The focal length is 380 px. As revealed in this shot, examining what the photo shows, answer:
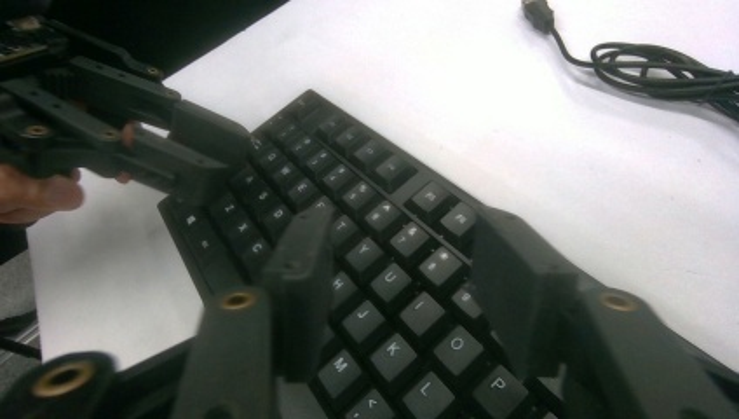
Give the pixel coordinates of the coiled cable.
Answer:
(663,67)

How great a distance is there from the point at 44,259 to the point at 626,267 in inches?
13.65

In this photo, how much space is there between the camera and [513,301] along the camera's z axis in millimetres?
79

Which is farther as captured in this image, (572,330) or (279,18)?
(279,18)

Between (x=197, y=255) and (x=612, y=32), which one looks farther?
(x=612, y=32)

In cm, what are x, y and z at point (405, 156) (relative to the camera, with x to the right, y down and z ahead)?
(1.9, -2.8, 20.0)

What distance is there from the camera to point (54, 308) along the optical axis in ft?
0.752

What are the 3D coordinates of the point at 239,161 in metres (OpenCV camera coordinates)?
(-0.071, -0.026, 0.208)

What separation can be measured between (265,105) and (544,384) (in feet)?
0.871

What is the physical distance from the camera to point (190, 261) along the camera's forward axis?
0.668 feet

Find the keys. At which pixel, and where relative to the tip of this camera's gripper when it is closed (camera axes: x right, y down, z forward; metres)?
[384,288], offset (-0.002, 0.026, 0.044)

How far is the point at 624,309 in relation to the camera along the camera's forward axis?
0.065m

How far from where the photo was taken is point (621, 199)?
6.88 inches

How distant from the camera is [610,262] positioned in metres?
0.159

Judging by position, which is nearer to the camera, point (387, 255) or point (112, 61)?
point (387, 255)

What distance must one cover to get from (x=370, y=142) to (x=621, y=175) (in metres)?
0.126

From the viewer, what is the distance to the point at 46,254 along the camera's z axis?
10.32 inches

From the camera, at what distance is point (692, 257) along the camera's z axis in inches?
5.98

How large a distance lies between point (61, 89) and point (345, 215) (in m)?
0.153
